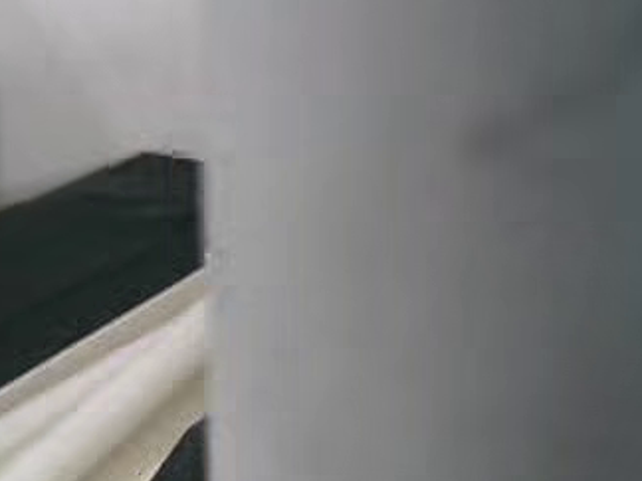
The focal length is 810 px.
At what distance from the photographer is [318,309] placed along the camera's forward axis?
62 millimetres

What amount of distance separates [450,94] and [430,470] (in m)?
0.028

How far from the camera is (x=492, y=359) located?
0.058 meters

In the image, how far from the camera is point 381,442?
62 millimetres

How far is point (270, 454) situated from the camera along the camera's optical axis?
68 mm

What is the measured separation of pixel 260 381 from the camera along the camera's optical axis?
0.222 ft

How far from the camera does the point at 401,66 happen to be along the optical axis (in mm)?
55

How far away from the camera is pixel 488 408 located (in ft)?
0.192

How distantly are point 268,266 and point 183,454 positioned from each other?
3.3cm

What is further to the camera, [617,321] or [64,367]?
[64,367]

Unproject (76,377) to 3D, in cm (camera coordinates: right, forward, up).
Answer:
(-11.3, 39.1, -6.5)

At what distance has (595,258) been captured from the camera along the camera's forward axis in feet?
0.183

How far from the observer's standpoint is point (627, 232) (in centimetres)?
5.6

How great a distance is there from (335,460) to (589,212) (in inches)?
1.11

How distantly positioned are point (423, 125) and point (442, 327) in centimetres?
1.5

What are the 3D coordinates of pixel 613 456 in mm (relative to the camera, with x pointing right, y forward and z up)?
(22, 58, -16)

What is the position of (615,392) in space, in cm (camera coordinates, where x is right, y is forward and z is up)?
(2.2, 5.7, -1.1)

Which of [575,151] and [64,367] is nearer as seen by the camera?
[575,151]

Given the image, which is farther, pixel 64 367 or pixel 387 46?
pixel 64 367

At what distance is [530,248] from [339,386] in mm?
18

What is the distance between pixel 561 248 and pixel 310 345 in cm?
2.1
